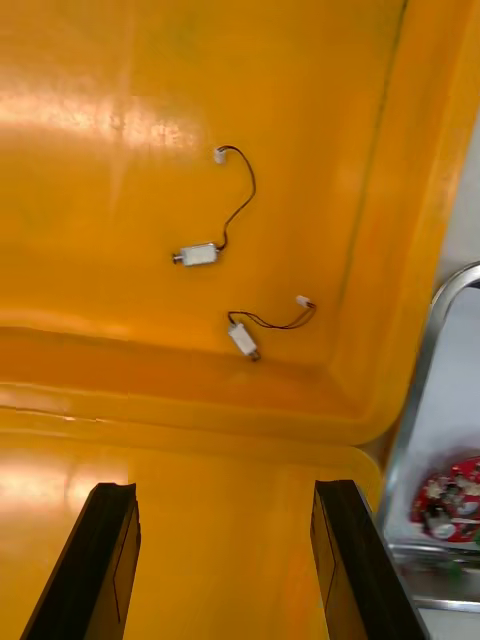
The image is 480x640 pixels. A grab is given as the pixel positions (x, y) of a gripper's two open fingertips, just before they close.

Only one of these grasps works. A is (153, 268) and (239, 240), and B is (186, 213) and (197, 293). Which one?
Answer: B

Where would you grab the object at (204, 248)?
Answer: [[192, 227], [199, 280]]

